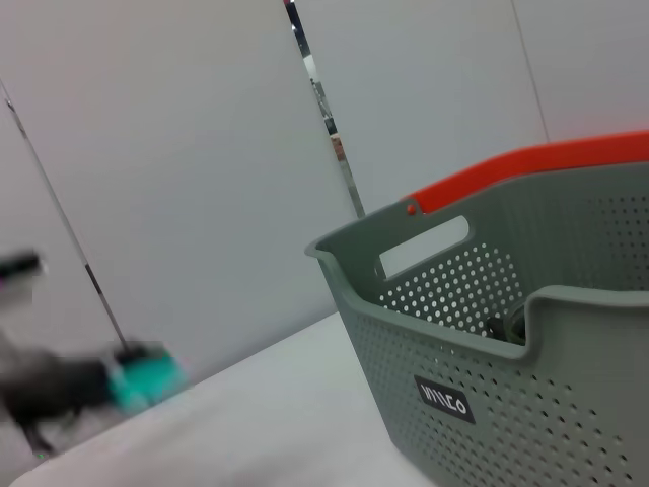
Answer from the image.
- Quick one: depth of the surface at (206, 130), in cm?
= 87.7
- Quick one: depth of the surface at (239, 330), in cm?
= 92.4
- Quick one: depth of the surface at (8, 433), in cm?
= 81.6
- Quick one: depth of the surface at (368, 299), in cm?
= 56.4
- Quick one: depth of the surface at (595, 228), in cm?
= 55.8
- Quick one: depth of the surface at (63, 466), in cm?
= 76.7
